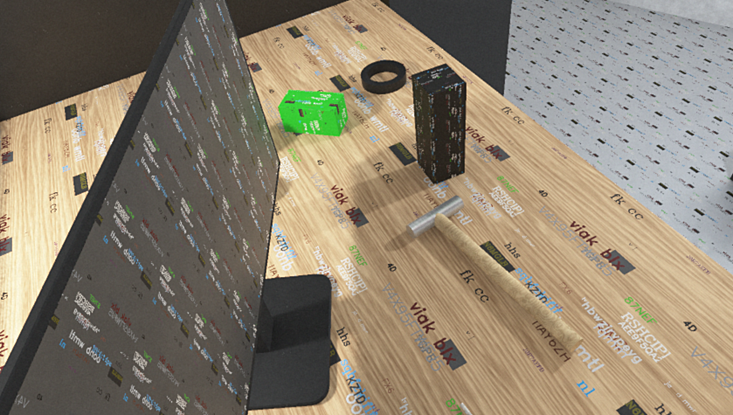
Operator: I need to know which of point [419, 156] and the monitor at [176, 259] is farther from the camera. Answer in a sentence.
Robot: Point [419, 156] is more distant.
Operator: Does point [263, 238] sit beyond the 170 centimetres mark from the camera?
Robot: no
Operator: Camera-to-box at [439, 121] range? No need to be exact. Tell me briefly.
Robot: Roughly 87 centimetres.
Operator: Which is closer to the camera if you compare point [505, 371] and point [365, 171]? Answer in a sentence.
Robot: Point [505, 371] is nearer.
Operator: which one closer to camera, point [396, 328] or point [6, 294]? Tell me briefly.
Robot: Going with point [396, 328].
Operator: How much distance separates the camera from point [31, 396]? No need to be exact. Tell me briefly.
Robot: Around 28 centimetres.
